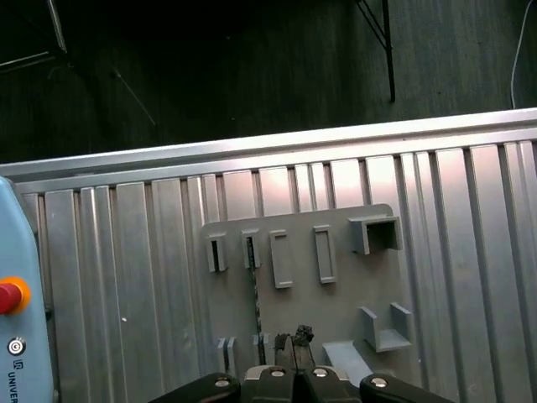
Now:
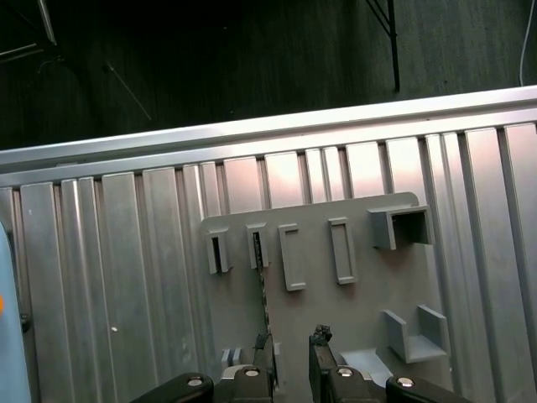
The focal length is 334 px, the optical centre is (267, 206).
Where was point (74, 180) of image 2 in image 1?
[91, 189]
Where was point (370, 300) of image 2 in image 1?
[349, 298]
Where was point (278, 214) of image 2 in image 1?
[269, 221]
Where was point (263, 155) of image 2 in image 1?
[257, 169]
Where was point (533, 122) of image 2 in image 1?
[495, 144]
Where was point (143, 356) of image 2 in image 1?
[149, 343]
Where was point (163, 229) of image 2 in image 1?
[168, 233]
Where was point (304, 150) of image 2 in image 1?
[293, 165]
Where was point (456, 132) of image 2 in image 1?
[428, 151]
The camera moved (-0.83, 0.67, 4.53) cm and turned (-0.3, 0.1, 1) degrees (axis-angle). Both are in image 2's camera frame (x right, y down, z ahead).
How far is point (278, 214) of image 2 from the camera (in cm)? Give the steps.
Match in image 1: (269, 221)
Lens distortion: small
Corrected for the turn = (269, 221) rotated by (0.3, -0.1, -1) degrees = (269, 219)
Shift in x = 269 − 278 = -9 px, too small to triangulate
Depth by eye ≈ 31.2 cm
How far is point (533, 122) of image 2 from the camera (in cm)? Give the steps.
Match in image 1: (495, 144)
Lens distortion: small
Corrected for the turn = (495, 144) rotated by (0.3, -0.1, -1) degrees = (493, 138)
Shift in x = 493 − 533 = -40 px
Pixels from centre = 493 − 267 = 226 px
Depth = (focal length × move right − pixels from centre × move ahead) ÷ shift = (334 × (-0.83) − 226 × 4.53) ÷ (-40) = (-277.22 − 1023.78) ÷ (-40) = -1301 ÷ (-40) = 32.5 cm
